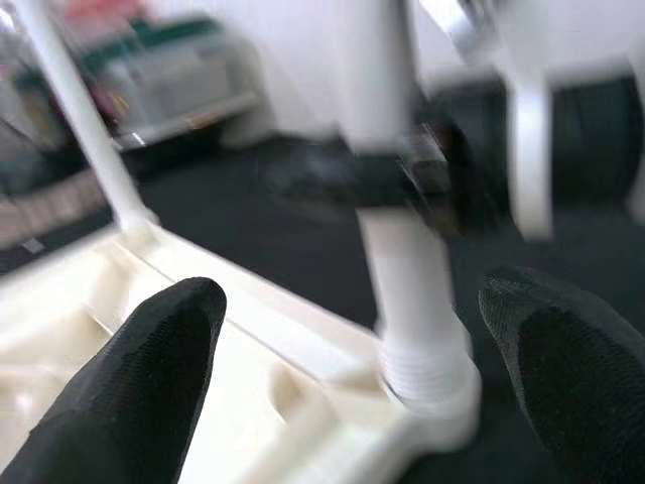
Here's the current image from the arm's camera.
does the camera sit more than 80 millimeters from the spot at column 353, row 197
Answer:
Yes
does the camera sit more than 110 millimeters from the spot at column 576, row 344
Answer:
No
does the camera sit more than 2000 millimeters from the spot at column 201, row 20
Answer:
No
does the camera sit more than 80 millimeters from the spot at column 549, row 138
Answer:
Yes
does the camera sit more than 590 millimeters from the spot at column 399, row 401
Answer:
No
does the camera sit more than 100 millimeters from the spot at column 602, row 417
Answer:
No
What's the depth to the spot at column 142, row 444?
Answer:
I'd say 61 millimeters.
